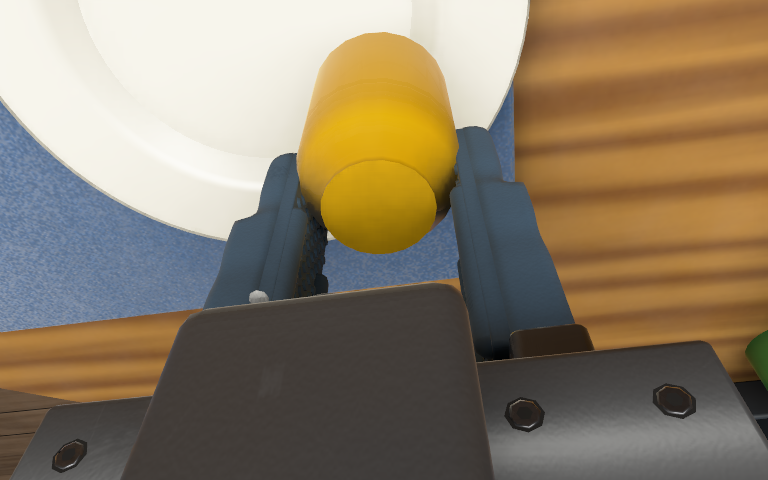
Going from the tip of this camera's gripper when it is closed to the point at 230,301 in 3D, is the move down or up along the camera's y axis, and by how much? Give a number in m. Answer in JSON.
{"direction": "down", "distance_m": 0.029}

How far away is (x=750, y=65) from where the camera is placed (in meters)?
0.25

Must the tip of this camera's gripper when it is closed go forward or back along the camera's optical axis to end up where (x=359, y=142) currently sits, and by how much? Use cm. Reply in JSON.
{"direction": "back", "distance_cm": 3.3}

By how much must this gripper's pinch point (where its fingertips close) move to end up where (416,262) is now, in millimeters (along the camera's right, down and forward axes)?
(18, 30, 151)

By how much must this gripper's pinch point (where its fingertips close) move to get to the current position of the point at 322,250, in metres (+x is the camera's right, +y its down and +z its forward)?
(-0.018, 0.020, -0.002)

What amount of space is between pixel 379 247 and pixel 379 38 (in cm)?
6.6

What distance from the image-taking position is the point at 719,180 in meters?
0.29

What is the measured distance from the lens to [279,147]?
25.5 centimetres

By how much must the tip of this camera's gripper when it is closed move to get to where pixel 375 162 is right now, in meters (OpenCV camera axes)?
(-0.002, 0.000, -0.036)

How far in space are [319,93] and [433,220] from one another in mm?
49

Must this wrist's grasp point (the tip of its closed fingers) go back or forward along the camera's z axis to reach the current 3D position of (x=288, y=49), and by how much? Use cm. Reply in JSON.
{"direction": "forward", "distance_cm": 6.8}

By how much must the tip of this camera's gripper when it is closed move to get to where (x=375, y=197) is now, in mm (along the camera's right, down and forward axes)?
(-2, 7, -30)

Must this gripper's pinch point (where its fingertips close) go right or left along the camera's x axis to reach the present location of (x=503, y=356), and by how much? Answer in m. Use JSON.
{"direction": "right", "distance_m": 0.020}

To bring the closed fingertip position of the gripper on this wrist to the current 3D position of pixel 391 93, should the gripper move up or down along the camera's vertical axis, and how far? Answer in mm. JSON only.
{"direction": "up", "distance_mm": 18}

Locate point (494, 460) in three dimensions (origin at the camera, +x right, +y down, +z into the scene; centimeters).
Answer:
(1.3, 2.6, 6.3)

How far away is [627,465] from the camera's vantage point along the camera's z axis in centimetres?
6.0

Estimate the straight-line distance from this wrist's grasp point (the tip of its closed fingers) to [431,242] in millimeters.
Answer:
145

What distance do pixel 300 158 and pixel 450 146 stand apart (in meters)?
0.04

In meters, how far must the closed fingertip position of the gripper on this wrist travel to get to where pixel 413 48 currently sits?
0.04

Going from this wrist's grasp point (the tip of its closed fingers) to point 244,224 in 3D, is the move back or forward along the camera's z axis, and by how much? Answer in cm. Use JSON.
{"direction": "back", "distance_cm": 3.1}
